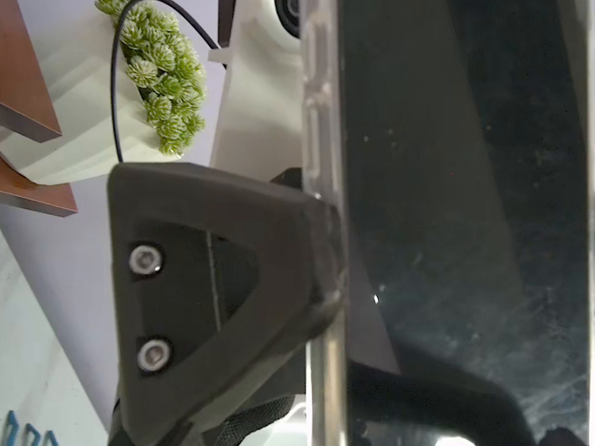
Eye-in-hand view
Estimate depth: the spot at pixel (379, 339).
about 3.0 in
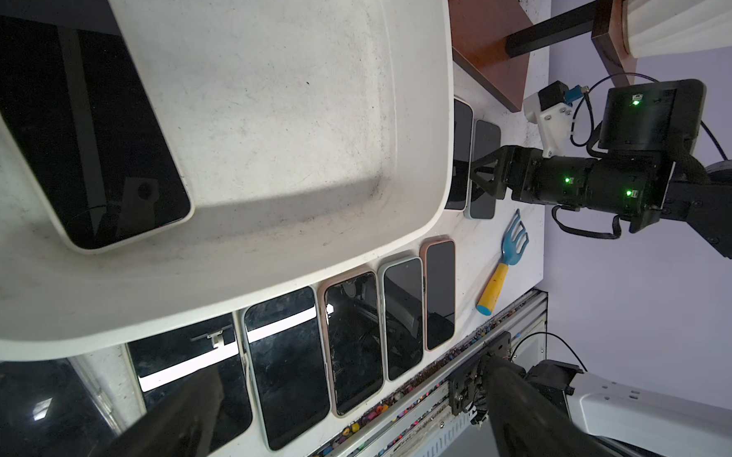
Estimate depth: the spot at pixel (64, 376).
about 6.9 in
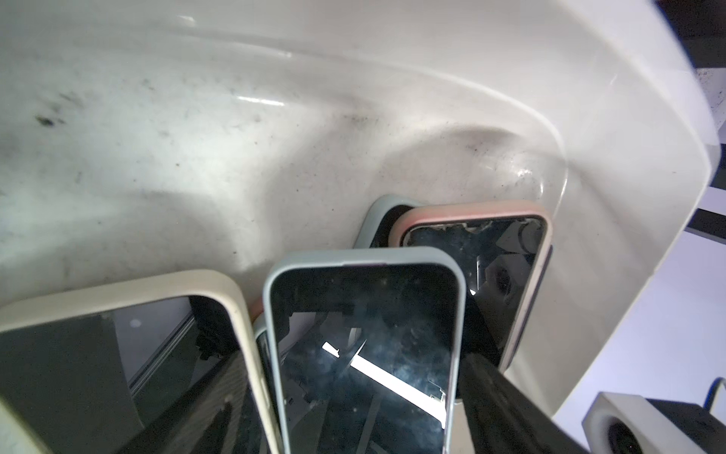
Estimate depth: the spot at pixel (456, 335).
about 3.9 in
